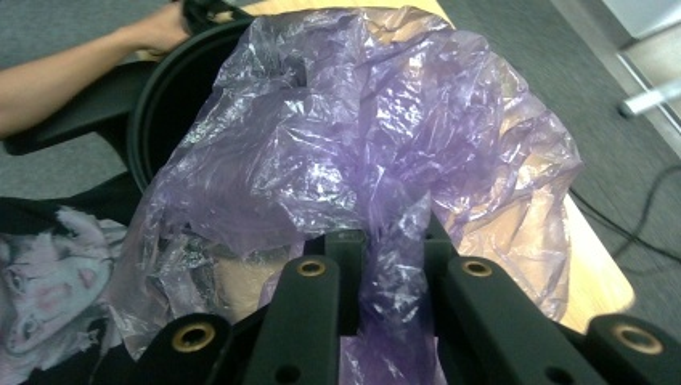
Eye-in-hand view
Of point (392, 312) and point (74, 64), nearest the camera position is point (392, 312).
The depth of point (18, 355) is 40.4 centimeters.
Seen from the camera, of point (18, 324) and point (29, 138) the further one is point (29, 138).
The distance from the camera to point (574, 93) is 147.4 centimeters.
The segment joining point (392, 312) and point (74, 64) has a length of 68.3 centimeters.
The distance from the camera to point (85, 92) is 58.2 centimeters.
The segment joining point (85, 92) and point (574, 93) has a length of 170.4 centimeters.
